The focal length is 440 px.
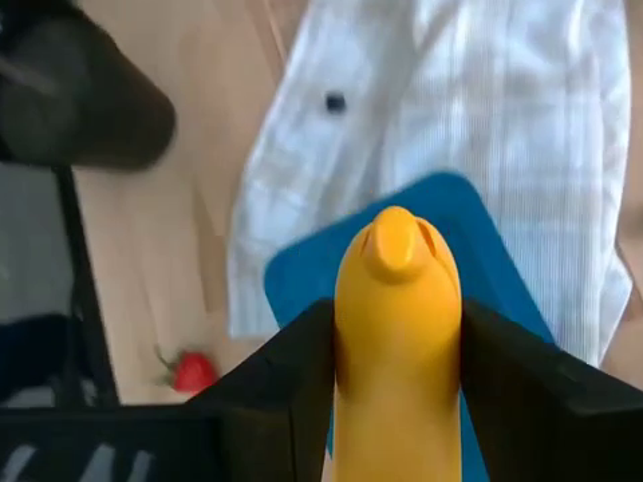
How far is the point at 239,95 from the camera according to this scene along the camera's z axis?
374mm

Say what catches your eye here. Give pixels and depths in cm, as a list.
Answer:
- yellow toy banana [395,342]: 8.4 cm

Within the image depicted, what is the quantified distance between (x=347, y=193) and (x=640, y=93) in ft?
0.681

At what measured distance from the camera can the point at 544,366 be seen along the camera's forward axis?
0.217 feet

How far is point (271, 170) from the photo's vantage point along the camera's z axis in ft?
1.138

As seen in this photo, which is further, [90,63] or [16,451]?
[90,63]

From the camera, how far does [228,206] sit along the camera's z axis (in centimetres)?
36.4

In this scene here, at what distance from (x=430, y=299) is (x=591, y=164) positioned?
0.220m

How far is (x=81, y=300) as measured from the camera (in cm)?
40.5

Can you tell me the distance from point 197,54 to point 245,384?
1.286 ft

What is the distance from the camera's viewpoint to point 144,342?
14.83 inches

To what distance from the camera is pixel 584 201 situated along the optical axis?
245mm

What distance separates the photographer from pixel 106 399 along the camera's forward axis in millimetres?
379

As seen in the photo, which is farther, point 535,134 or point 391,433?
point 535,134

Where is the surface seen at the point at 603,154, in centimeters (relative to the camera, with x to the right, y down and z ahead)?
(17.0, -5.2, 24.7)

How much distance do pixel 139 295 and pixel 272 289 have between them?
0.190 m

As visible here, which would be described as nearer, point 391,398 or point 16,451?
point 16,451

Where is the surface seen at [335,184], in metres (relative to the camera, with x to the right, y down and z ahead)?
(0.011, -0.043, 0.327)
